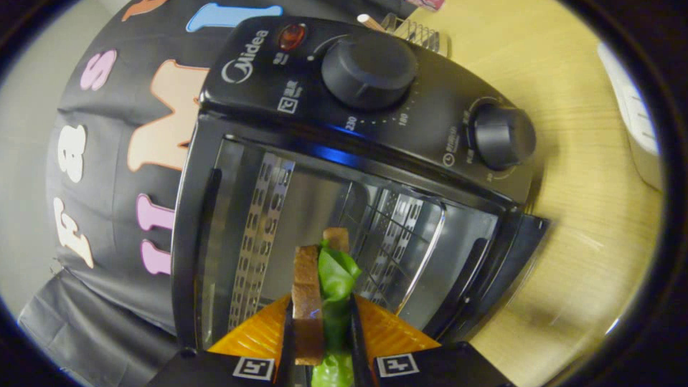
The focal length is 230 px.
> how far behind point [508, 208], depth-wise, is point [180, 107]?
(A) 33.9 cm
(B) 15.5 cm
(A) 33.9 cm
> I'd like the distance from the camera to point [148, 97].
(A) 43.7 cm
(B) 113.3 cm
(C) 70.4 cm
(A) 43.7 cm
> Could you estimate how far point [134, 116] is from the camera?
(A) 43.9 cm
(B) 80.3 cm
(C) 268.4 cm
(D) 146.8 cm
(A) 43.9 cm
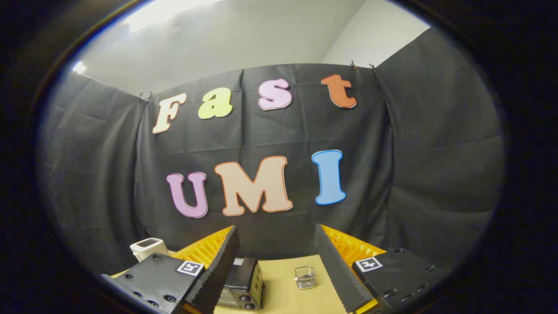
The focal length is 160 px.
> I'd like the distance from the camera to point [356, 175].
(A) 75.3 cm
(B) 49.0 cm
(C) 20.8 cm
(D) 31.9 cm
(A) 75.3 cm
> Could you estimate how far point [214, 225] is from the camera?
(A) 41.1 cm
(B) 74.3 cm
(B) 74.3 cm
